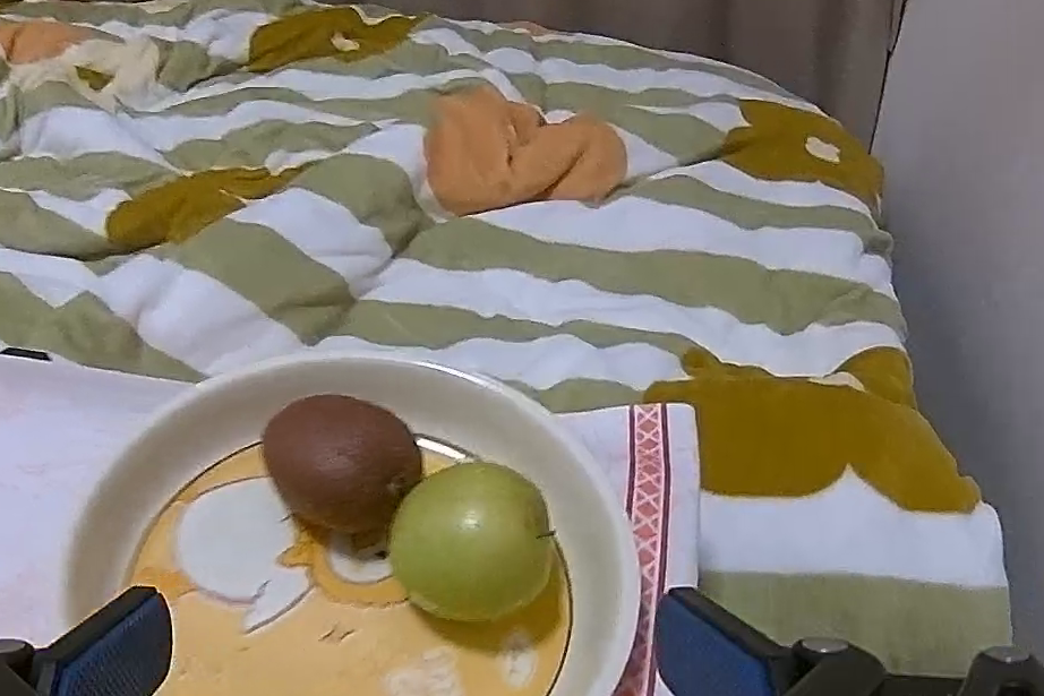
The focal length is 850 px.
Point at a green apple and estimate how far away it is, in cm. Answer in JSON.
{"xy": [472, 541], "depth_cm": 26.4}
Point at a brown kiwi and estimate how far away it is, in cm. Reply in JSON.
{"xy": [342, 458], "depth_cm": 29.5}
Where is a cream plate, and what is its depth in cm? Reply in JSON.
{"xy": [147, 473], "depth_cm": 31.5}
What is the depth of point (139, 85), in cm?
102.1
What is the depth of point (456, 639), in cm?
28.4
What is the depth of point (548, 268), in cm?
75.4
